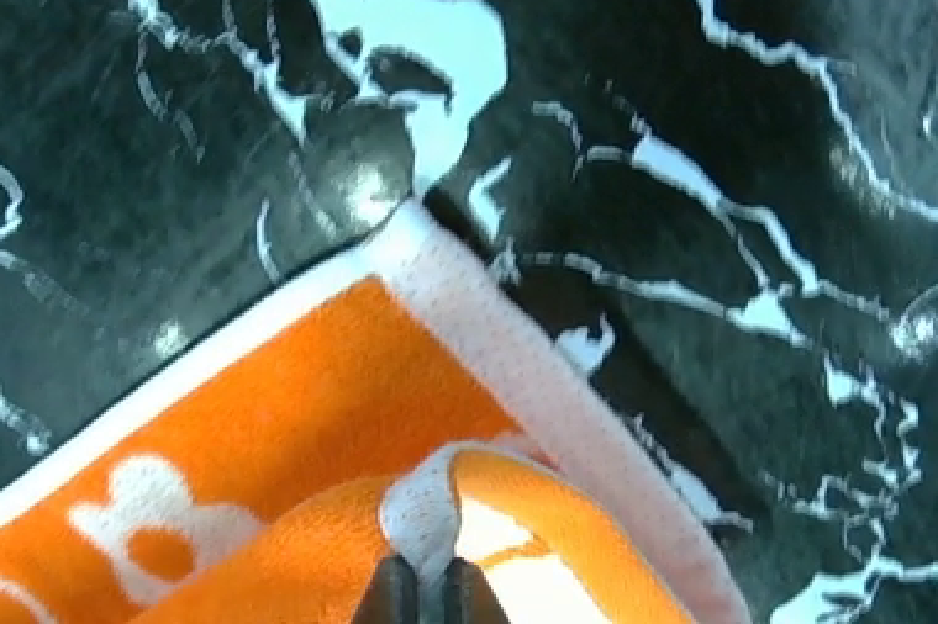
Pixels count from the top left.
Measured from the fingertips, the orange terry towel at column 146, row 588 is 11.3 cm away.
